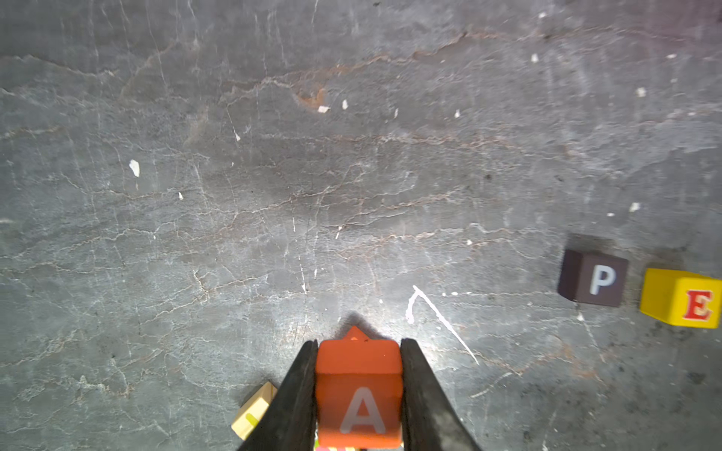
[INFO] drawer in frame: Nope
